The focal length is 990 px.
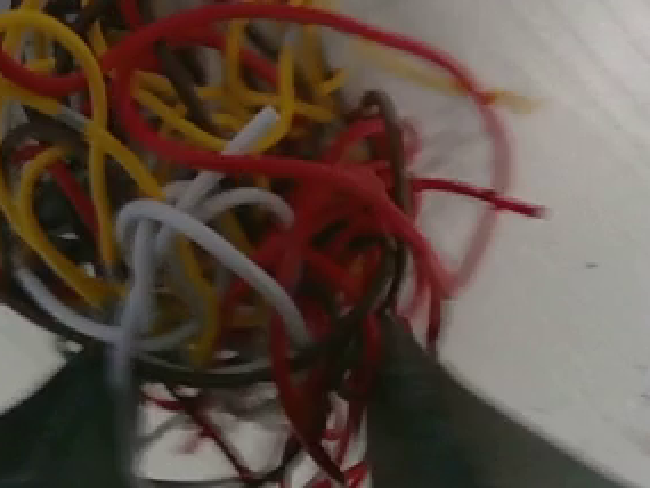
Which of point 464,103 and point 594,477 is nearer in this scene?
point 594,477

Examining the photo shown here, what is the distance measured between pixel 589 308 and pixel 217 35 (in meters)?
0.083

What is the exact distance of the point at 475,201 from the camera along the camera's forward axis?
16.1 centimetres

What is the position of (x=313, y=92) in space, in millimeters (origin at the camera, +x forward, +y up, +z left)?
(142, 22, 2)

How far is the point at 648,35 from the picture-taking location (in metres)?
0.147

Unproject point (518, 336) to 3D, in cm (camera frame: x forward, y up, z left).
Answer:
(17.5, -1.6, -3.3)

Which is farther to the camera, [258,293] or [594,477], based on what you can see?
[258,293]

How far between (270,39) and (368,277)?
0.122ft

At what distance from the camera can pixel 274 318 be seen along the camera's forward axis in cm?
12.6

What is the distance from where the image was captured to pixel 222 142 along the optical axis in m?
0.126

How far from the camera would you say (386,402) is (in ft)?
0.376

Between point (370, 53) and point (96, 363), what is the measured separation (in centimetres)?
6.3

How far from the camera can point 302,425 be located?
135mm

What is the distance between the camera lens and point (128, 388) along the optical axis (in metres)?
0.125

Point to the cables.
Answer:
(181, 160)

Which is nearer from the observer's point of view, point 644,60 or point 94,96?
point 94,96

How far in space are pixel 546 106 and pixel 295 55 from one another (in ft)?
0.133

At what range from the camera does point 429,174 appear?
158 millimetres

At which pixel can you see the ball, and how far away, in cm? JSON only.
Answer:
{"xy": [336, 201], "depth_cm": 12.7}
